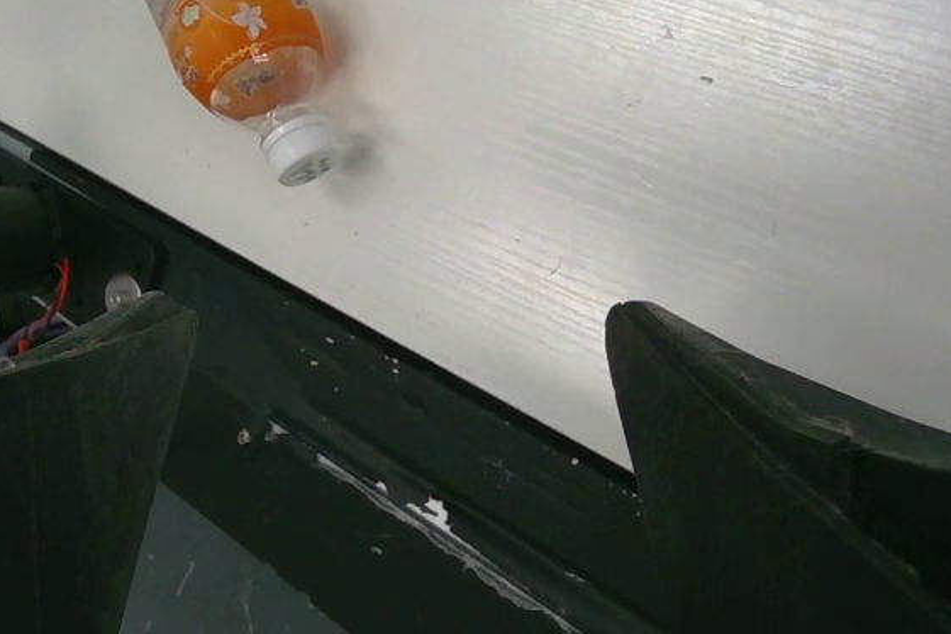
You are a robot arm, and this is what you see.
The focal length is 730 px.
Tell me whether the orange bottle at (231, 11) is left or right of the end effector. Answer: left
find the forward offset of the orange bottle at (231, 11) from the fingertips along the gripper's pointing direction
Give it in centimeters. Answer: about 17.0 cm
